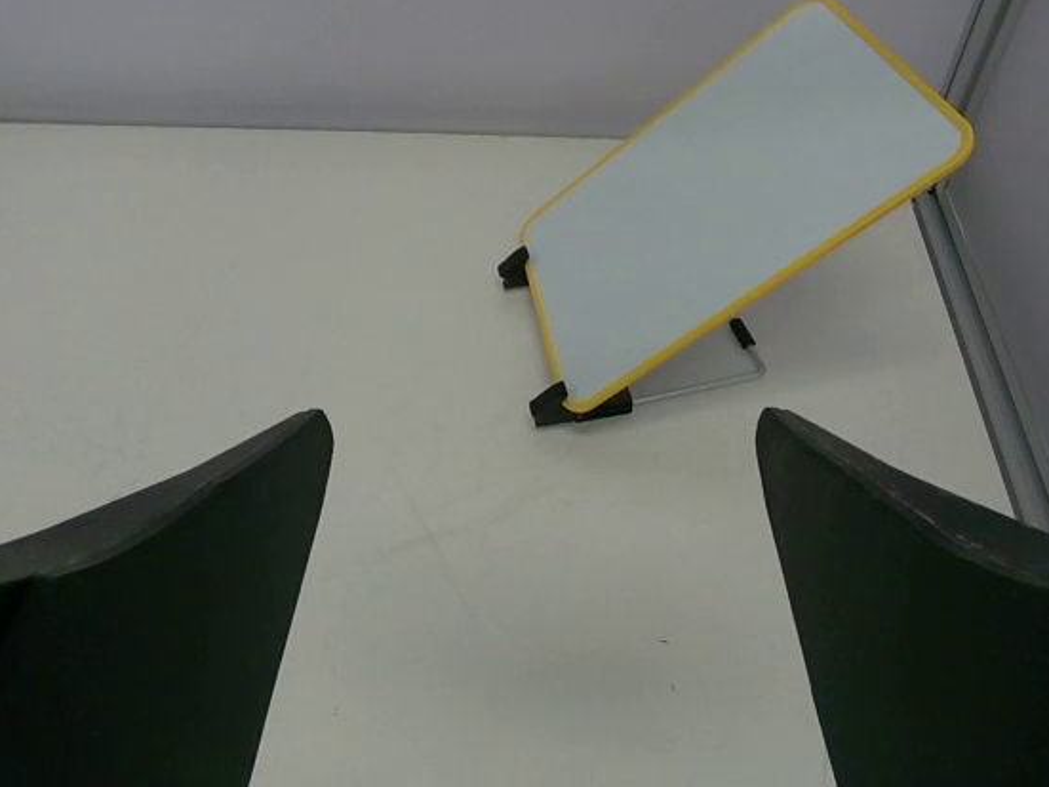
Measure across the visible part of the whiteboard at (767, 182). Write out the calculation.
Actual size ≈ 29.7 cm
Edge pixels: (548, 358), (909, 69)
Size in pixels = √((909 − 548)² + (358 − 69)²) = 462 px
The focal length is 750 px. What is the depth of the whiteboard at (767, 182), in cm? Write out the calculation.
Distance from the camera = focal length × actual size ÷ size in pixels = 750 × 29.7 ÷ 462 = 48.2 cm
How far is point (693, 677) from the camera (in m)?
0.416
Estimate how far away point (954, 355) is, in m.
0.562
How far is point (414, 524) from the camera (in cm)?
48.7
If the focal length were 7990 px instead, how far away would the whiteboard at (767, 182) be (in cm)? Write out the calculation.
Distance from the camera = focal length × actual size ÷ size in pixels = 7990 × 29.7 ÷ 462 = 513.6 cm
